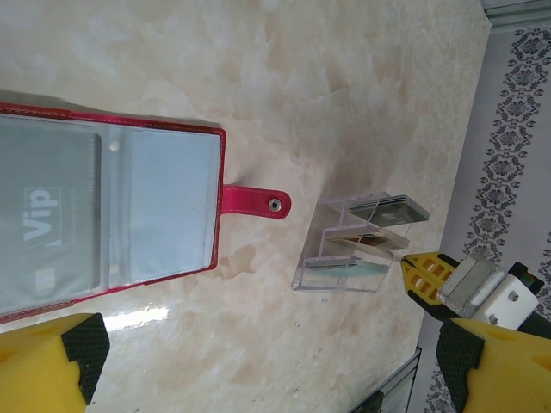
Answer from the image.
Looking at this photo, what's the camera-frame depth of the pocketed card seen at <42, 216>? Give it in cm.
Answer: 16.2 cm.
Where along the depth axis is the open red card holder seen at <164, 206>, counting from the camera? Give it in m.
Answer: 0.209 m.
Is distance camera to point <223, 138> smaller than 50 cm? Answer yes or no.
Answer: Yes.
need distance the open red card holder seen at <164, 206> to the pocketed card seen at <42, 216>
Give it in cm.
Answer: 6.5 cm.
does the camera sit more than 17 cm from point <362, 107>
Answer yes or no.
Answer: Yes.
